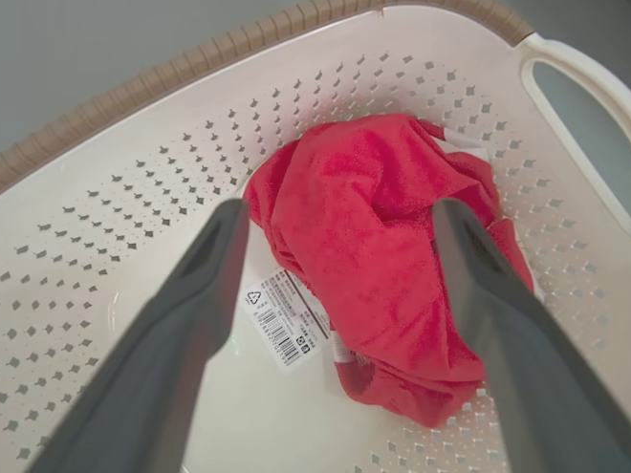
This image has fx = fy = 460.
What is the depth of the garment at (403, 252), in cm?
25.8
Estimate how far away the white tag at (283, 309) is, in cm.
30.2
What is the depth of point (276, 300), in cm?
31.0
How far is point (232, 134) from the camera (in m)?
0.254
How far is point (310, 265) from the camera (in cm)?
26.1
